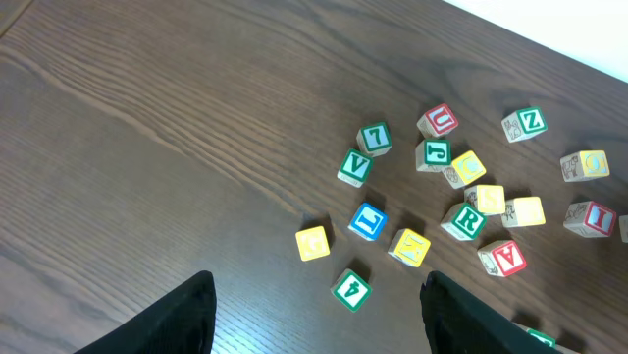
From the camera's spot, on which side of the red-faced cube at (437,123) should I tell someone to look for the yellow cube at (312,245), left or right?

left

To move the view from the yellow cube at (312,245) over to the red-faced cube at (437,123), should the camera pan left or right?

right

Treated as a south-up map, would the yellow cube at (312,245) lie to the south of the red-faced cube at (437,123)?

no

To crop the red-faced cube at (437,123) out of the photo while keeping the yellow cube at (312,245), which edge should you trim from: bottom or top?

top

